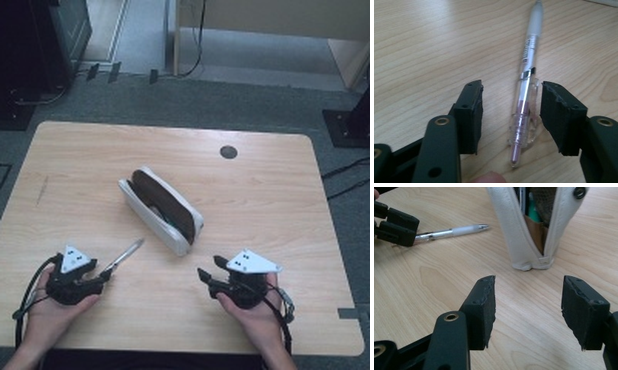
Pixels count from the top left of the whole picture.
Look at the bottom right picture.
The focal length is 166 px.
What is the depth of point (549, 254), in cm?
16.4
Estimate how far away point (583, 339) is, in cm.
7.4
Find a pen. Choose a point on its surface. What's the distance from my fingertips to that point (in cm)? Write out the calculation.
Where the fingertips would meet: at (528, 288), depth ~ 11.2 cm
Pen: at (451, 232), depth ~ 23.9 cm
Ahead = object depth - fingertip depth = 23.9 - 11.2 = 12.7 cm
Right of the fingertips ~ -10.1 cm
Down from the fingertips ~ -7.3 cm
Straight-line distance = sqrt(ahead**2 + right**2 + down**2) = sqrt(12.7**2 + (-10.1)**2 + (-7.3)**2) = 17.8 cm
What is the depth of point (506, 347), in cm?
13.5
